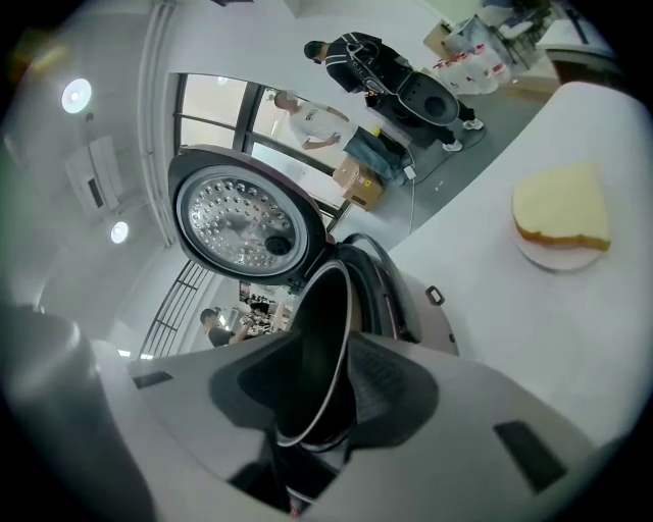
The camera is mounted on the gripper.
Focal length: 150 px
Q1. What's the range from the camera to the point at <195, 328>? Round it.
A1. 10 ft

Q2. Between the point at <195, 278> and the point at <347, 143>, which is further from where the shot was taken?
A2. the point at <195, 278>

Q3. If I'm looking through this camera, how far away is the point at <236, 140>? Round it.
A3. 7 ft

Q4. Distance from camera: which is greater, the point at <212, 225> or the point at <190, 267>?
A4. the point at <190, 267>

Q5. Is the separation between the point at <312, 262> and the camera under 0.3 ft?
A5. no

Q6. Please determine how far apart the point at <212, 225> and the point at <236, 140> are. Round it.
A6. 11 ft

